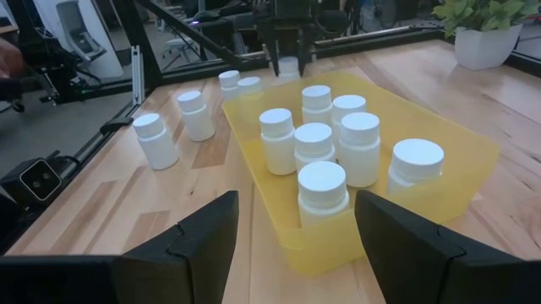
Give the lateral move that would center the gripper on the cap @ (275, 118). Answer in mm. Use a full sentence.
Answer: The side offset from the fingertips to the cap @ (275, 118) works out to 8 mm to the left.
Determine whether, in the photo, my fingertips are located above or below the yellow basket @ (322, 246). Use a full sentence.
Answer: The fingertips appear above the yellow basket @ (322, 246) in the photo.
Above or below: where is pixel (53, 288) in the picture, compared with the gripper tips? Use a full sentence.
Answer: In the picture, pixel (53, 288) is below the gripper tips.
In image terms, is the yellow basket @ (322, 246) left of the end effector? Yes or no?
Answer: No.
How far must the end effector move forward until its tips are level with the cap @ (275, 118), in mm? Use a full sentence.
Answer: The axial distance from the jaws to the cap @ (275, 118) is 196 mm.
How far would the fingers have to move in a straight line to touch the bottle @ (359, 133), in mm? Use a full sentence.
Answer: The gap from the gripper tips to the bottle @ (359, 133) is around 165 mm.
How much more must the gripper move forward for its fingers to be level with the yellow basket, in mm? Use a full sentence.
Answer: The remaining forward travel before the fingers are even with the yellow basket is 64 mm.
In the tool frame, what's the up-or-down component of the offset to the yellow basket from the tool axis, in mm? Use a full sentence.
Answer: To bring the jaws onto the yellow basket vertically in the wrist view, the gripper should travel 75 mm down.
